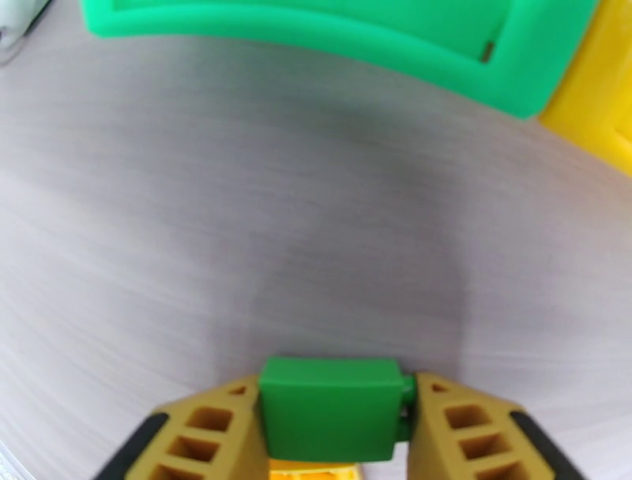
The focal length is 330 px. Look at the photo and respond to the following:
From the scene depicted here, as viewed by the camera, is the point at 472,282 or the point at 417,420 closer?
the point at 417,420

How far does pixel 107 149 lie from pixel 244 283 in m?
0.068

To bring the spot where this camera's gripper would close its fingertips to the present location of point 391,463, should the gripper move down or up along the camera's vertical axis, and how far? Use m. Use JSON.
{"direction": "down", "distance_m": 0.037}

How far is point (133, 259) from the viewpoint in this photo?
0.094m

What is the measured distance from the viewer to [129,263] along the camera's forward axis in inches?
3.72

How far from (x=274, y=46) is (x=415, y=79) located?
42mm

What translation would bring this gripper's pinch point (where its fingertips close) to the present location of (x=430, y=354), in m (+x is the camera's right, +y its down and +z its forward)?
(0.027, -0.011, 0.001)

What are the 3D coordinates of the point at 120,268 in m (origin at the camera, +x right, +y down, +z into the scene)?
(-0.072, 0.013, 0.095)

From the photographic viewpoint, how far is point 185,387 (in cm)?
9.7

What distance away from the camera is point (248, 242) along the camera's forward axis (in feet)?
0.299

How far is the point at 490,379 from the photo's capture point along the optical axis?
91 mm

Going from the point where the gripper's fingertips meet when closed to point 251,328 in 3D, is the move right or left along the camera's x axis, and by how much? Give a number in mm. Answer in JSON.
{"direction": "left", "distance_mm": 26}

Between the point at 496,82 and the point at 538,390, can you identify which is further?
the point at 538,390

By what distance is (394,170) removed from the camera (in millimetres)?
87

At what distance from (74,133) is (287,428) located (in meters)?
0.126

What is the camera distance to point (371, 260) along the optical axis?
89 millimetres

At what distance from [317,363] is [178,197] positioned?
63mm

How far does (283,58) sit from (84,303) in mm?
115

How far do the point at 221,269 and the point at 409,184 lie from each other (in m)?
0.058

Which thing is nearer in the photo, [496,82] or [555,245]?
[496,82]

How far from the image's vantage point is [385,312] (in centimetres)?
9.0

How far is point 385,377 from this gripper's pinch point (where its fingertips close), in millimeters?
22

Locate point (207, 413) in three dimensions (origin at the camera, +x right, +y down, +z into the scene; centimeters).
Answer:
(-3.1, 4.6, 6.8)

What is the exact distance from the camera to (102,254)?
0.095 meters

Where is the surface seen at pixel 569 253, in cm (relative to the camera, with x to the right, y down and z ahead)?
(7.7, 0.8, 8.5)
